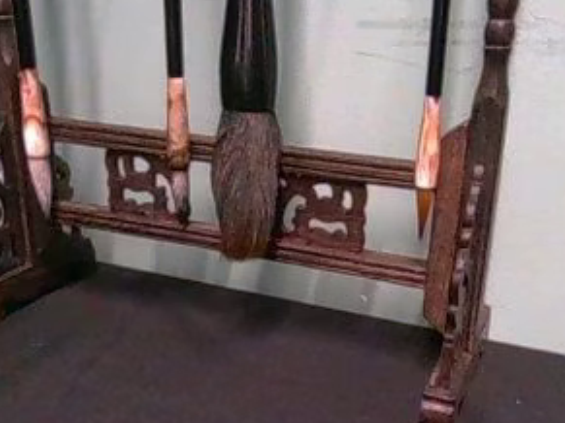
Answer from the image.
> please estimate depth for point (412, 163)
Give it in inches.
Maybe 13.1 inches.
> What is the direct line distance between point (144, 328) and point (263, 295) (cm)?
Looks like 7.5 centimetres.
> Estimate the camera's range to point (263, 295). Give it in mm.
Somewhere near 448 millimetres.
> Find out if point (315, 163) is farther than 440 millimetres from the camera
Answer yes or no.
no
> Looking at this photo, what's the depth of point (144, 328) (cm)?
It's 40.9 centimetres away.
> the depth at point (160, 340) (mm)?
Looks like 397 millimetres.
